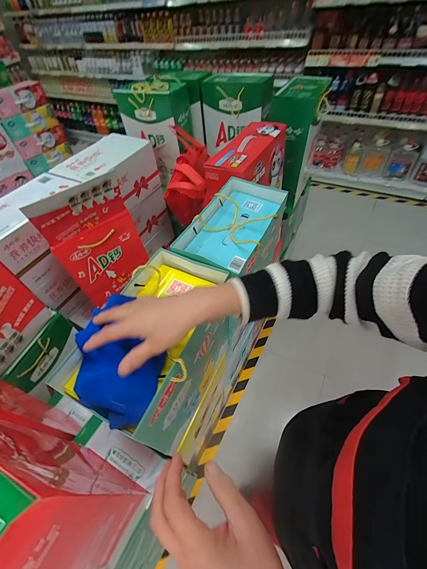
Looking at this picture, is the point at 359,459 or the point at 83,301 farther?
the point at 83,301

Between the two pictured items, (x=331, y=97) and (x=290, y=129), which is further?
(x=331, y=97)

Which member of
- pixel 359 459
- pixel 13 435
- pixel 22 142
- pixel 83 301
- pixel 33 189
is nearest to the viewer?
pixel 359 459

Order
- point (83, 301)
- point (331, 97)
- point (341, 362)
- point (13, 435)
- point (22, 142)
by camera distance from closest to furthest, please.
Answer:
point (13, 435) → point (83, 301) → point (341, 362) → point (22, 142) → point (331, 97)

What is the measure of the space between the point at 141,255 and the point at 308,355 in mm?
1041

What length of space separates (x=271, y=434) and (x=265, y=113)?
1506 millimetres

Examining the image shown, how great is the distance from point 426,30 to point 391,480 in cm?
251.7

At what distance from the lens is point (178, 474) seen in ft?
0.824

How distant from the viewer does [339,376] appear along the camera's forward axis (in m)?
1.352

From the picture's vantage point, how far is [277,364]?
1.419m

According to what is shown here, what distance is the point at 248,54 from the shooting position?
2.031 metres

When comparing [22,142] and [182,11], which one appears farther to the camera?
[182,11]

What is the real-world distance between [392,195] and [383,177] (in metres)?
0.175

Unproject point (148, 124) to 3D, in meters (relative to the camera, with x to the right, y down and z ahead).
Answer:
(-0.276, -0.687, 1.110)

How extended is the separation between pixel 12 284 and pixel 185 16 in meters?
2.576

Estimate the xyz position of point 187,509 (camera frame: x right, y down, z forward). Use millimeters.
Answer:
(-23, 199, 229)

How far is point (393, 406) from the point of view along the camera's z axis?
243 mm

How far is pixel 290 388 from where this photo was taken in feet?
4.533

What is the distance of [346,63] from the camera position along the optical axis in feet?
6.199

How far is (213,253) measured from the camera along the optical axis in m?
0.557

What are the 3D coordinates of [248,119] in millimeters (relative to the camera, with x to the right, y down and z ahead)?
(145, -687, 1079)

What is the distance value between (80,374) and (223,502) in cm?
25.6

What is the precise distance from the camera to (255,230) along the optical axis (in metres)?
0.588
